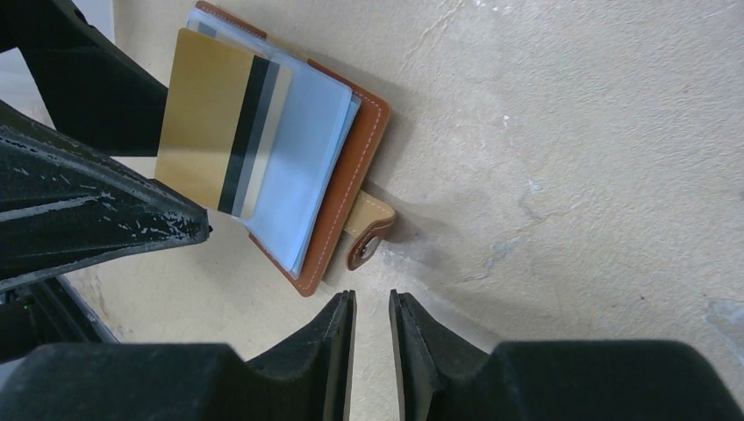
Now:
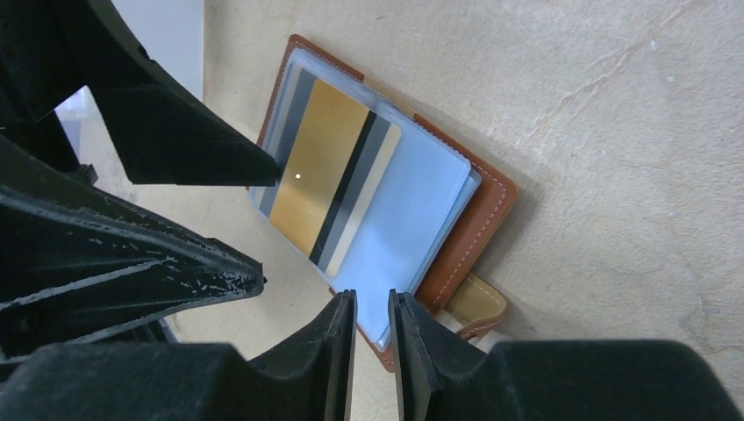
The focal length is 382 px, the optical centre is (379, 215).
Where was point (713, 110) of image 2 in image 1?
[524, 30]
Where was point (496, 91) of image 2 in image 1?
[373, 34]
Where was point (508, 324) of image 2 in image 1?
[396, 233]
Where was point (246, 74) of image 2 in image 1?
[158, 46]
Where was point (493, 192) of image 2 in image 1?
[371, 112]
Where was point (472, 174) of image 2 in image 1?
[353, 99]
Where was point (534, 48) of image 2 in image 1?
out of view
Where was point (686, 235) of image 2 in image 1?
[516, 131]
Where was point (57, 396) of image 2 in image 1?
on the gripper
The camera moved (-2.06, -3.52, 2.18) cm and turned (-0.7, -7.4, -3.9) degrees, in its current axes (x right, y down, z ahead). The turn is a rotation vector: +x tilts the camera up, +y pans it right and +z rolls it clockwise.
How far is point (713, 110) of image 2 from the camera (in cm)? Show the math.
In image 1: (524, 30)
Lens distortion: small
With the camera's turn undone = (524, 30) rotated by (0.7, 7.4, 3.9) degrees = (598, 25)
Parallax in x = 598 - 713 = -115 px
Pixels from centre = 598 - 379 = 219 px
Depth = (focal length * move right - pixels from centre * move ahead) / parallax = (382 * (-2.06) - 219 * 2.18) / (-115) = (-786.92 - 477.42) / (-115) = -1264.34 / (-115) = 11.0 cm
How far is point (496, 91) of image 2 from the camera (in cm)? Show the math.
In image 1: (373, 34)
Lens distortion: small
With the camera's turn undone = (373, 34) rotated by (0.7, 7.4, 3.9) degrees = (435, 28)
Parallax in y = 28 - 91 = -63 px
Pixels from centre = 28 - 215 = -187 px
Depth = (focal length * move down - pixels from centre * move ahead) / parallax = (382 * (-3.52) - (-187) * 2.18) / (-63) = (-1344.64 - (-407.66)) / (-63) = -936.98 / (-63) = 14.9 cm
